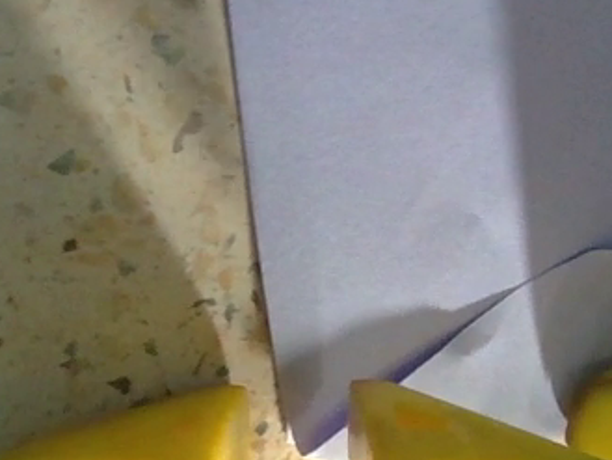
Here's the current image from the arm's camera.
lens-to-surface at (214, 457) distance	0.073 m.
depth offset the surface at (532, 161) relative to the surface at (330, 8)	0.034 m.
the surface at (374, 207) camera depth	0.100 m.
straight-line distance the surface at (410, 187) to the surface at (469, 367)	0.038 m.
